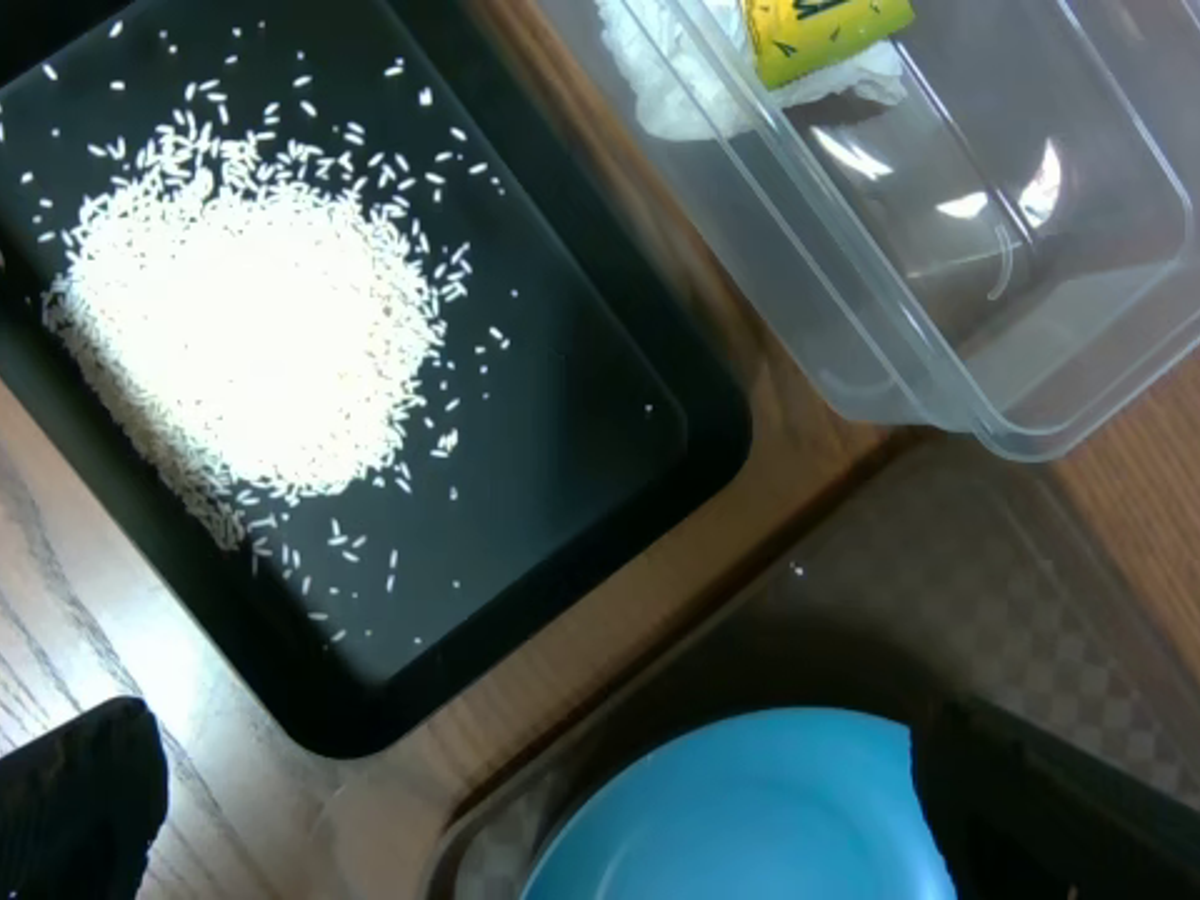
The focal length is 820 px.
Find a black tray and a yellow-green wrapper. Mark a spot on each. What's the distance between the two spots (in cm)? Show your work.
Black tray: at (608, 436), depth ≈ 30.8 cm
Yellow-green wrapper: at (796, 51), depth ≈ 27.5 cm
Gap across the image ≈ 14.4 cm
Depth gap = 30.8 - 27.5 = 3.3 cm
Total distance = √(gap across the image² + depth gap²) = √(14.4² + 3.3²) = 14.8 cm
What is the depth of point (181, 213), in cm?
28.7
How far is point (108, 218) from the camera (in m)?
0.284
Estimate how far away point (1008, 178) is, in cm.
31.6
